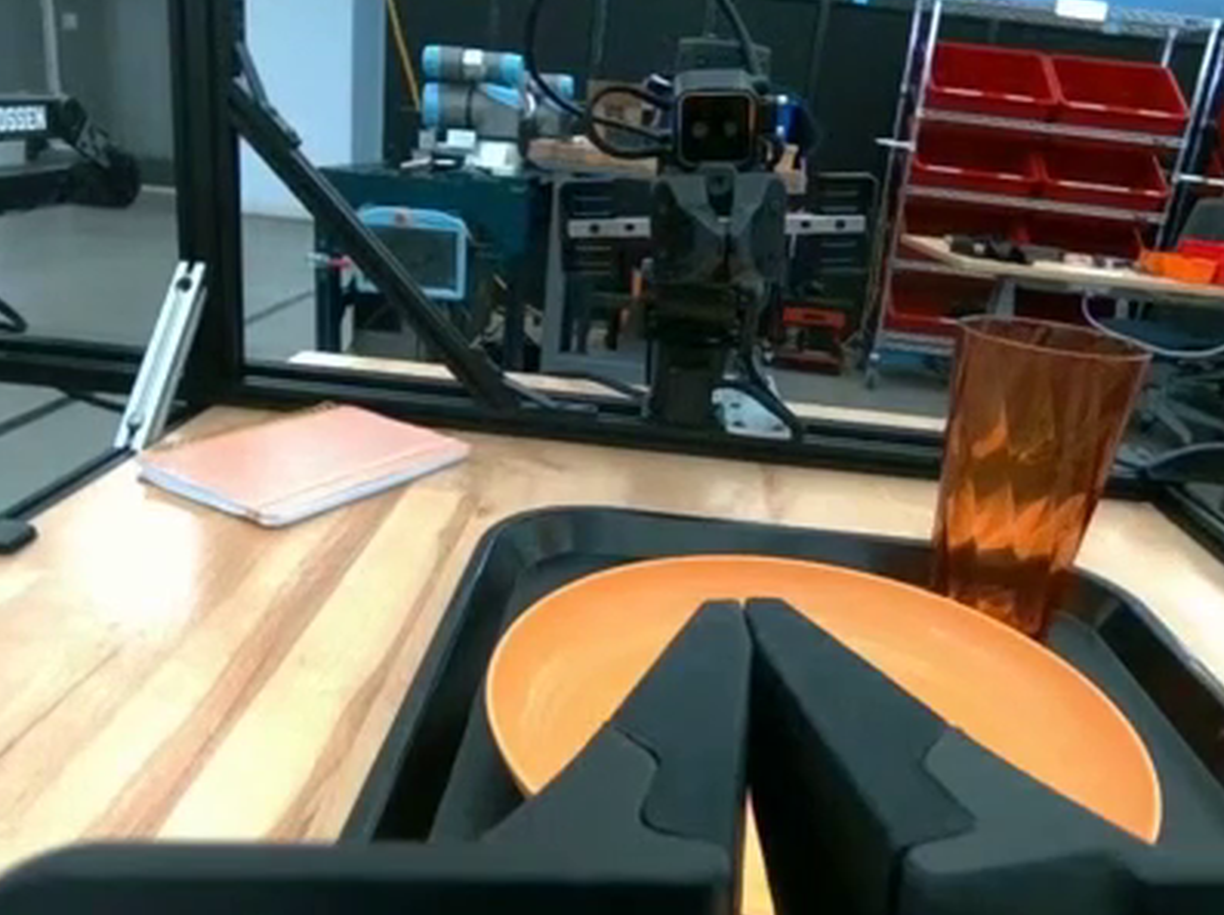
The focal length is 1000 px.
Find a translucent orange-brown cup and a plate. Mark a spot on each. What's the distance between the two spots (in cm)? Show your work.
Translucent orange-brown cup: pixel (1049, 374), depth ≈ 45.1 cm
Plate: pixel (994, 682), depth ≈ 43.1 cm
Difference across the image ≈ 13.9 cm
Depth difference = 45.1 - 43.1 = 2.0 cm
Distance = √(difference across the image² + depth difference²) = √(13.9² + 2.0²) = 14.0 cm
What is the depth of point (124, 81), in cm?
480.5
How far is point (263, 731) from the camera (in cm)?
38.6
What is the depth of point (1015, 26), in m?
3.893
